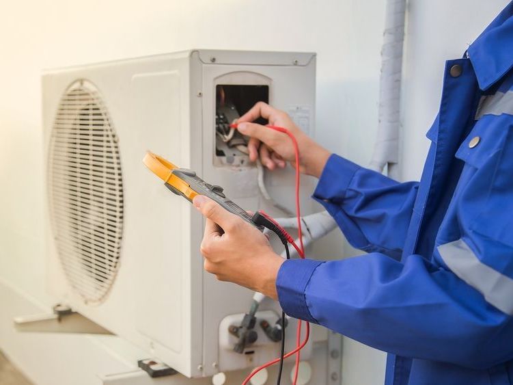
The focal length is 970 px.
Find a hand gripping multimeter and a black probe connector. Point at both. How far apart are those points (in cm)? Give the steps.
Hand gripping multimeter: pixel (196, 187), depth: about 141.1 cm
Black probe connector: pixel (271, 226), depth: about 137.9 cm
Difference across the image: about 12.2 cm
Depth difference = 141.1 - 137.9 = 3.2 cm
Distance = sqrt(difference across the image^2 + depth difference^2) = sqrt(12.2^2 + 3.2^2) = 12.6 cm
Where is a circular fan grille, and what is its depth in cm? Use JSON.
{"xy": [85, 191], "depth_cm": 191.0}
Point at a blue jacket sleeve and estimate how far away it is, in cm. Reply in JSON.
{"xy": [367, 205], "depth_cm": 161.4}
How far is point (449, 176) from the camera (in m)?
1.380
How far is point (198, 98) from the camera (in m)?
1.594
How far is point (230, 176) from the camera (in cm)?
163.6
